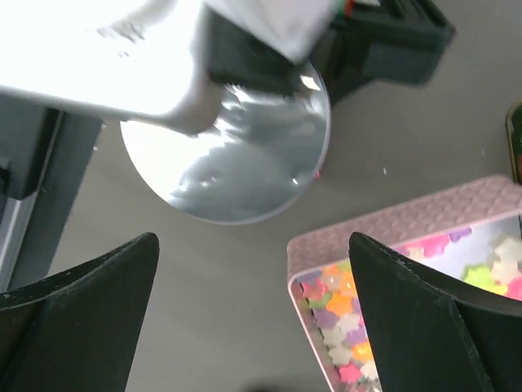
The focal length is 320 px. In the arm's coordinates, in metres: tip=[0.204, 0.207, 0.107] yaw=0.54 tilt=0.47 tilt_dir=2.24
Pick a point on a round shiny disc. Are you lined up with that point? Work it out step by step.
Round shiny disc: at (236, 173)
Where the gripper would land: (263, 173)
Offset right in the picture ≈ -0.006 m
Offset up in the picture ≈ 0.034 m
Picture right, in the arm's axes = (cos(yaw), sin(yaw)) = (cos(0.54), sin(0.54)) = (0.858, 0.514)
Picture up, in the arm's axes = (-sin(yaw), cos(yaw)) = (-0.514, 0.858)
Move = offset right * picture right + offset up * picture up = -0.006 * (0.858, 0.514) + 0.034 * (-0.514, 0.858) = (-0.023, 0.026) m
Goal = tip + move = (0.204, 0.207) + (-0.023, 0.026) = (0.181, 0.233) m
Distance to move = sqrt((-0.023)^2 + 0.026^2) = 0.035 m
Lined up (within 0.02 m)? 0.035 >= 0.02, so no
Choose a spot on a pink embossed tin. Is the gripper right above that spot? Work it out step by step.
Pink embossed tin: at (462, 226)
Where the gripper would land: (263, 173)
Offset right in the picture ≈ 0.122 m
Offset up in the picture ≈ -0.012 m
Picture right, in the arm's axes = (cos(yaw), sin(yaw)) = (cos(0.54), sin(0.54)) = (0.858, 0.514)
Picture up, in the arm's axes = (-sin(yaw), cos(yaw)) = (-0.514, 0.858)
Move = offset right * picture right + offset up * picture up = 0.122 * (0.858, 0.514) + (-0.012) * (-0.514, 0.858) = (0.111, 0.052) m
Goal = tip + move = (0.204, 0.207) + (0.111, 0.052) = (0.315, 0.259) m
Distance to move = sqrt(0.111^2 + 0.052^2) = 0.123 m
Lined up (within 0.02 m)? 0.123 >= 0.02, so no
